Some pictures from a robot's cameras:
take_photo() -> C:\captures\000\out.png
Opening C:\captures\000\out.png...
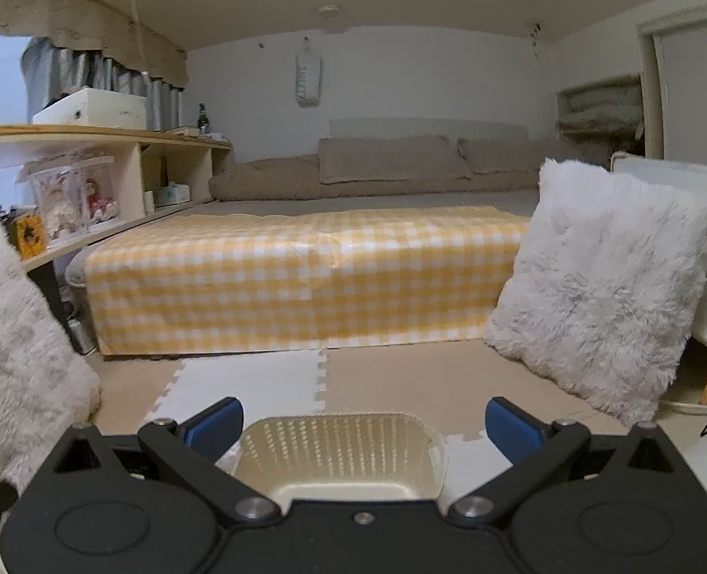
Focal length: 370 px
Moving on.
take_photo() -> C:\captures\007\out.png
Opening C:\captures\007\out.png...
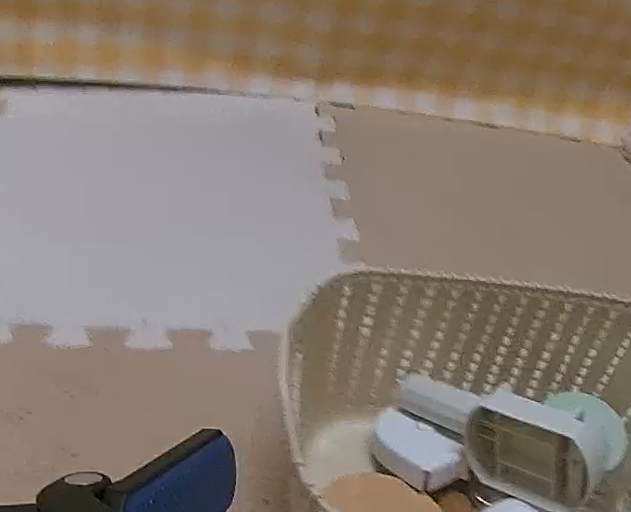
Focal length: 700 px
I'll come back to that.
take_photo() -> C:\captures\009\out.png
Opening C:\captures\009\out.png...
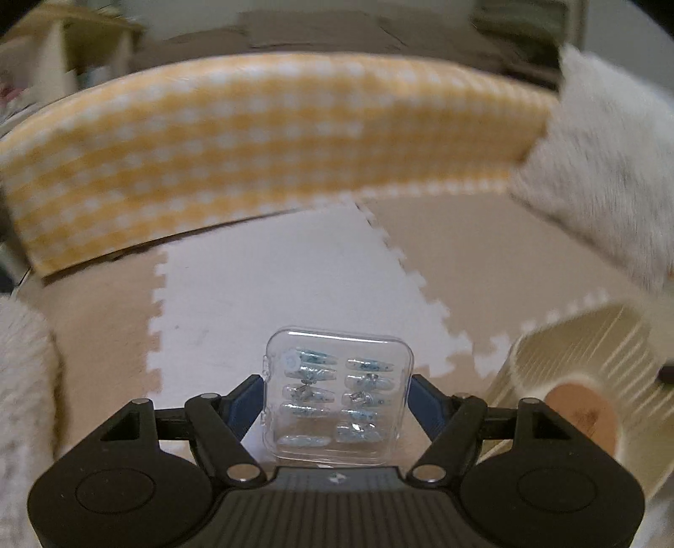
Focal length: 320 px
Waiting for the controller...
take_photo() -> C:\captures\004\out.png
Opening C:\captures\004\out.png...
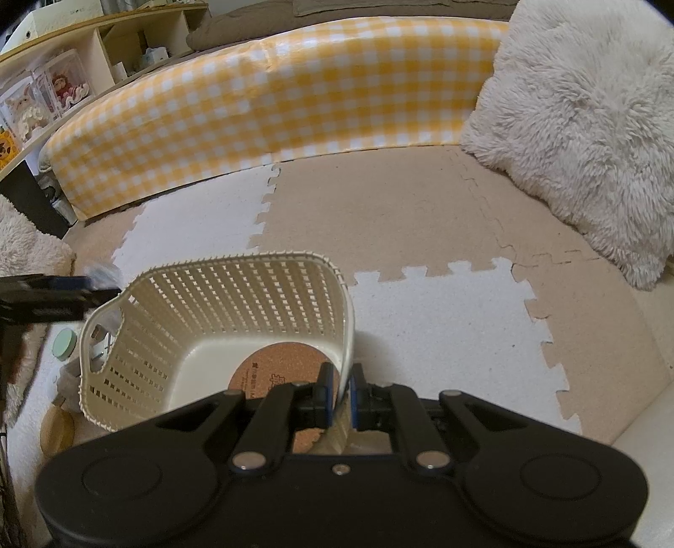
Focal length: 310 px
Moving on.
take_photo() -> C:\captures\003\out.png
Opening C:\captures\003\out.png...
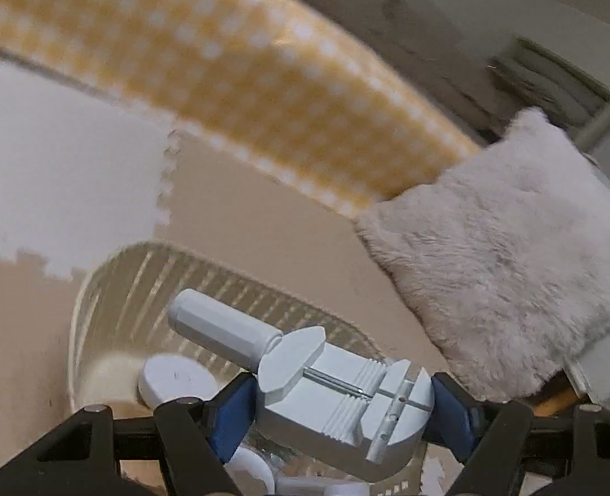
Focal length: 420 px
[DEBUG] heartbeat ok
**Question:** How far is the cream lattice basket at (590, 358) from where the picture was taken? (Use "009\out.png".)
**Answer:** The cream lattice basket at (590, 358) sits about 0.23 metres away.

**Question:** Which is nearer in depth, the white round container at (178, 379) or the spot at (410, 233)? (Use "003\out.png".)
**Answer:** The white round container at (178, 379) is nearer.

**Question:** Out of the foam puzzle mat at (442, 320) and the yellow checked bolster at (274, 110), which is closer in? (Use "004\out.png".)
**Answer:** The foam puzzle mat is nearer the lens.

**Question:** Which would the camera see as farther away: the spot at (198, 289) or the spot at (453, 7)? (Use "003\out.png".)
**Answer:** the spot at (453, 7)

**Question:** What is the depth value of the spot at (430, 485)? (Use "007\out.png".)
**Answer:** Somewhere near 0.31 metres.

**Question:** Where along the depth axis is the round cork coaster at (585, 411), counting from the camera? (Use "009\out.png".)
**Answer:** Looks like 0.21 metres.

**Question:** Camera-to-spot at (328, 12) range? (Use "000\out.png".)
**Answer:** About 1.52 metres.

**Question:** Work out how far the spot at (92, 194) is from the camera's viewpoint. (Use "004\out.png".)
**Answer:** The depth is 0.49 metres.

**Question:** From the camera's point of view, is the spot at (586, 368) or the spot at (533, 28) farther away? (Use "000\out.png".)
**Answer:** The spot at (533, 28), by depth.

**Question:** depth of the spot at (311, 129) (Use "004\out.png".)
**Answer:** The camera is 0.46 metres from the spot at (311, 129).

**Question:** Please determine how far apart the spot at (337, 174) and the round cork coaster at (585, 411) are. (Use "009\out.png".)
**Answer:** I get 0.41 metres.

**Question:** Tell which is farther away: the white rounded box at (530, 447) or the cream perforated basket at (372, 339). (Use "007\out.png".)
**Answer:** The cream perforated basket, it's more distant.

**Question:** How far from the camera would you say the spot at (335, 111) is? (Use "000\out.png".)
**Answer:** That's 1.93 metres.

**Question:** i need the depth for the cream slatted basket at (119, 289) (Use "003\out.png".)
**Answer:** The depth is 0.22 metres.

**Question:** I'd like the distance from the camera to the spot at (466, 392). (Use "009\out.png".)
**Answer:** I'd say 0.25 metres.

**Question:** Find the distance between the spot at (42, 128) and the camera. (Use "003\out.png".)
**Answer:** About 0.36 metres.

